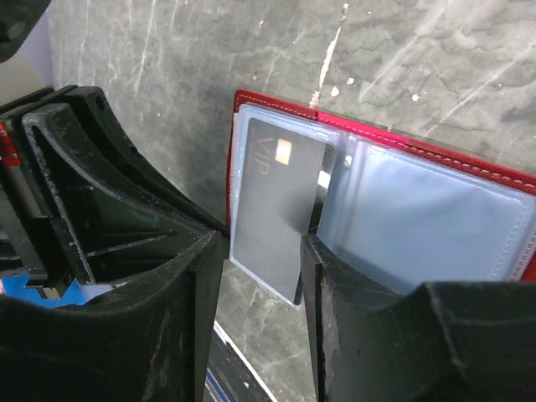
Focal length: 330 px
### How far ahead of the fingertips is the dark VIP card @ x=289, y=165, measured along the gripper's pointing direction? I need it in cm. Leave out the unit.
2.9

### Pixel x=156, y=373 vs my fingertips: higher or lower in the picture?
Lower

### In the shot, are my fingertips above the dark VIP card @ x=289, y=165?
No

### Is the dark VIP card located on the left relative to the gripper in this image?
No

